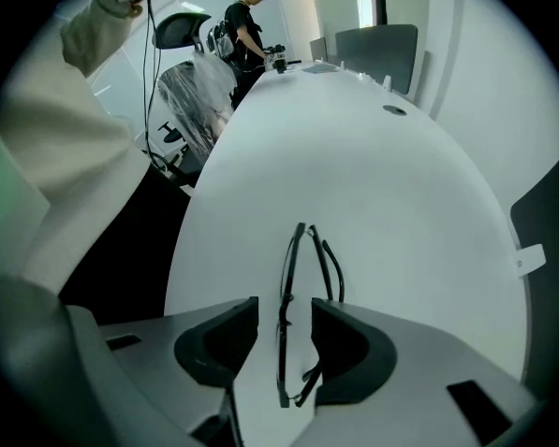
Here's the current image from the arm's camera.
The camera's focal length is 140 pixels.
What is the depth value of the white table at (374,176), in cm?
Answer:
Depth: 17.2 cm.
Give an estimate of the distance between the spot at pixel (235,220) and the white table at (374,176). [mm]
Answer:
roughly 202 mm
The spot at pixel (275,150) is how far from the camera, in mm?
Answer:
Depth: 243 mm.
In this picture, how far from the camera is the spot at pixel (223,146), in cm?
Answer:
About 30.4 cm.
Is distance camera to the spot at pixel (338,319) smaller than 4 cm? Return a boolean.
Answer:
False
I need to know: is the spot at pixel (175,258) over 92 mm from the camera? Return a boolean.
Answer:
True
